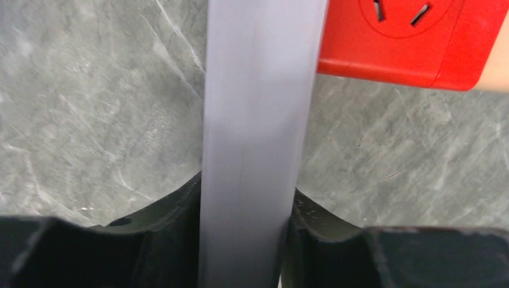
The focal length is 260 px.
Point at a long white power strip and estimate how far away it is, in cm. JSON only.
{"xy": [264, 35], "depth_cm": 6.6}
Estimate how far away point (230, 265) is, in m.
0.089
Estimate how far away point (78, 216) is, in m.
0.164
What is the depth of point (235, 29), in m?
0.066
